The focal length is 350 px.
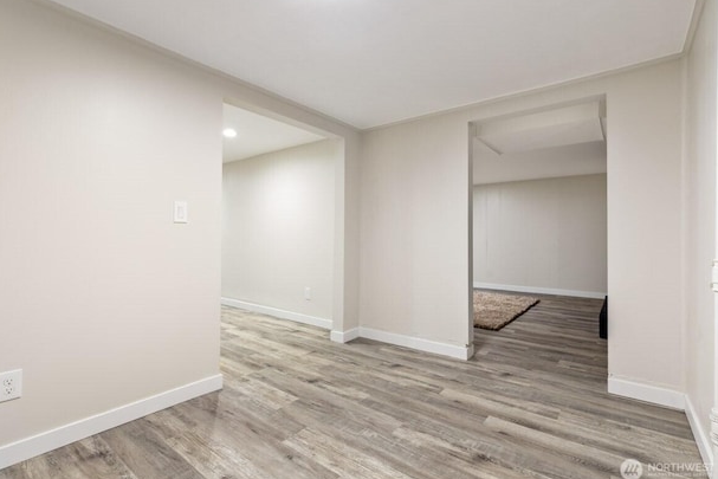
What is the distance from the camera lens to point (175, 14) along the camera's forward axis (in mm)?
1761

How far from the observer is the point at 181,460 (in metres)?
1.64

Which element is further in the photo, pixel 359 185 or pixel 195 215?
pixel 359 185

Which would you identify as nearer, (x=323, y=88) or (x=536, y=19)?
(x=536, y=19)

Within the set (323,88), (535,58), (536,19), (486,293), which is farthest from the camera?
(486,293)

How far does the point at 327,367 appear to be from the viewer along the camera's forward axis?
2.87m

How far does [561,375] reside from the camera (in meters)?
2.74

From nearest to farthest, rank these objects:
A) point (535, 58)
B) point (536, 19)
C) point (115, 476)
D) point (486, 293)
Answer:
point (115, 476), point (536, 19), point (535, 58), point (486, 293)

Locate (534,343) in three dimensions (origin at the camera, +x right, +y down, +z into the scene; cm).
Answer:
(178, 106, 358)

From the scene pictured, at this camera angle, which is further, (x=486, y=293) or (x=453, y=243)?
(x=486, y=293)

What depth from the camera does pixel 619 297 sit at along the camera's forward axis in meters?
2.39

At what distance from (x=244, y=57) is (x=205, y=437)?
2233 mm

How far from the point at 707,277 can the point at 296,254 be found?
3.70m

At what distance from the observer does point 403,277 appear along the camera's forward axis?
3465 millimetres

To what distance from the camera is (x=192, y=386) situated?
226cm

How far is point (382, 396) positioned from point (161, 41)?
2.60m

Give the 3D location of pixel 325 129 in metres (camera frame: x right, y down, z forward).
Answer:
(-0.32, -1.06, 3.33)

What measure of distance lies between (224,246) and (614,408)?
498cm

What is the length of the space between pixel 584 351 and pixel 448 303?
4.57 feet

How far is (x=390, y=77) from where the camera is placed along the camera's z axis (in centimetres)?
248

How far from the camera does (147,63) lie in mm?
2047

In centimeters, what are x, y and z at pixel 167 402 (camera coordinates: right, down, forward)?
(-118, 100, 213)

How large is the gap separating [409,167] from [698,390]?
251 centimetres
